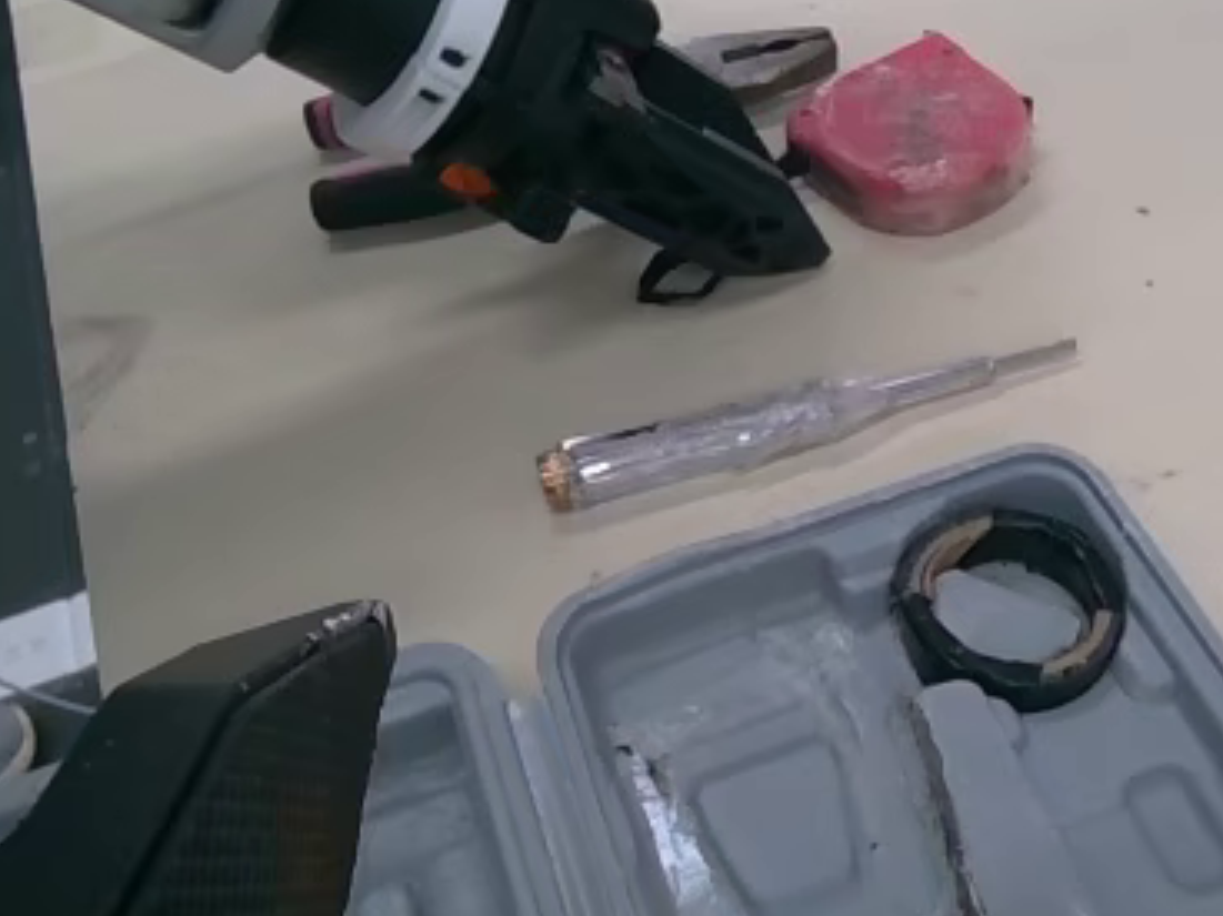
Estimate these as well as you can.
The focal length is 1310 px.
**Question:** What's the camera depth reading for the tape roll? A rough figure will do. Spell it out.
**Answer:** Twenty-six centimetres

**Question:** Set the gripper width for the tape roll: how wide is it? A rough figure will do. Spell it out.
**Answer:** Five centimetres

